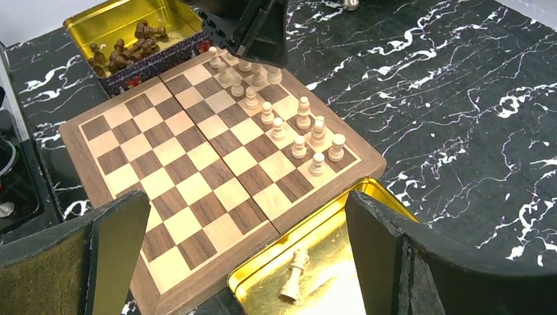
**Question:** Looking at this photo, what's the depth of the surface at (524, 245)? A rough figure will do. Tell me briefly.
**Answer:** Approximately 0.36 m.

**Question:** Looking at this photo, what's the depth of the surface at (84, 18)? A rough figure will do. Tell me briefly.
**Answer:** Approximately 0.53 m.

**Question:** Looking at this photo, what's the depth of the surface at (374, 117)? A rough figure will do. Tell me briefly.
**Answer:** Approximately 0.45 m.

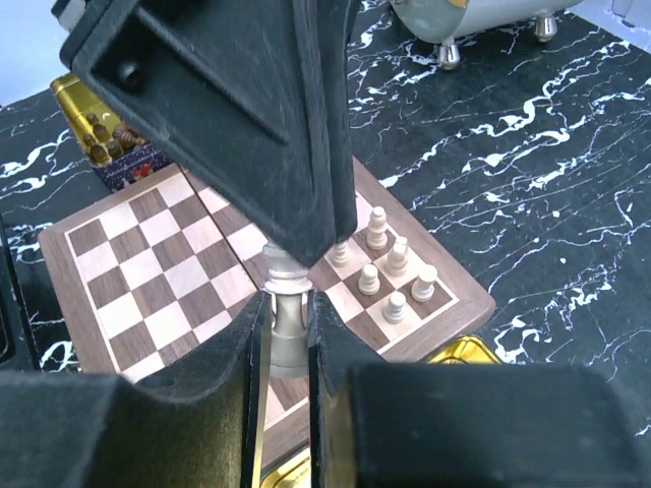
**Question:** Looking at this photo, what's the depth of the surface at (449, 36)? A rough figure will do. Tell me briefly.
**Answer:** Approximately 0.47 m.

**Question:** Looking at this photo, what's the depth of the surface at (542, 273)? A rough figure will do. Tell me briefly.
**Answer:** Approximately 0.37 m.

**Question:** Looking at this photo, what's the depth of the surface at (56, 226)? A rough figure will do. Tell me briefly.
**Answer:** Approximately 0.40 m.

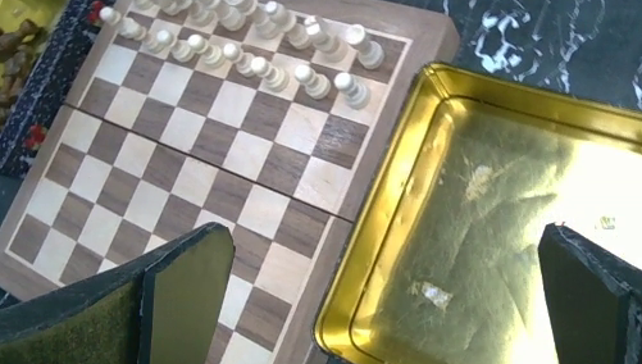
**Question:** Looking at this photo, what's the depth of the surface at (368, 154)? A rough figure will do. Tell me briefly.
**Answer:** Approximately 0.34 m.

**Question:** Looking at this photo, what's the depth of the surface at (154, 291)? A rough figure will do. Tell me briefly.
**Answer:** Approximately 0.11 m.

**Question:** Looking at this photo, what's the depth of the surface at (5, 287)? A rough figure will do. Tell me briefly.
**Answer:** Approximately 0.45 m.

